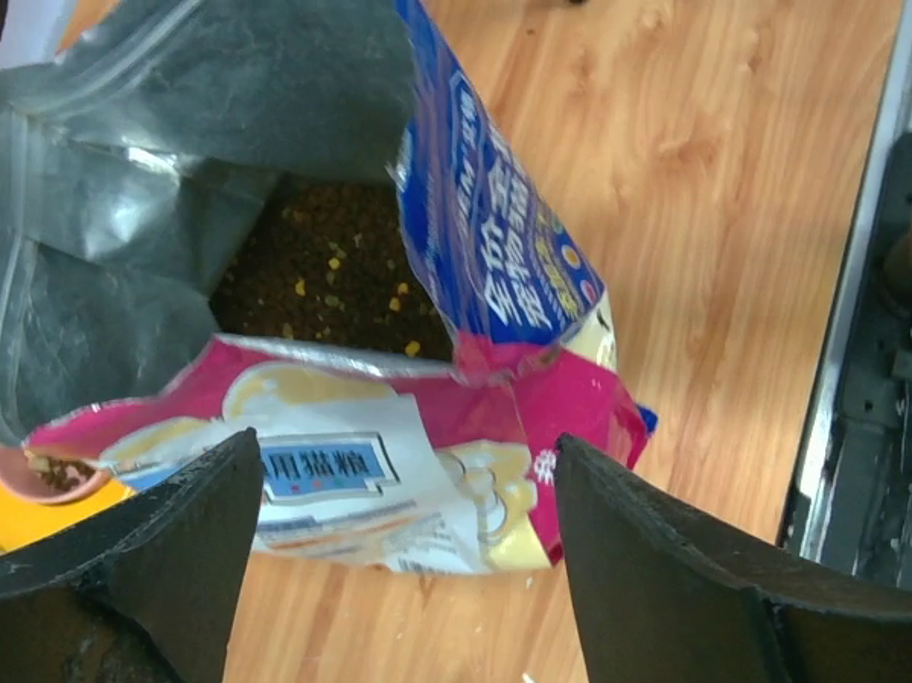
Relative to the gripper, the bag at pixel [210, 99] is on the left.
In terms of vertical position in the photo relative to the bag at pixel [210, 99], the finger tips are further down.
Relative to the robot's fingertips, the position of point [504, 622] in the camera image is lower.
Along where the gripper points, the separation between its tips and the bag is 14.9cm.
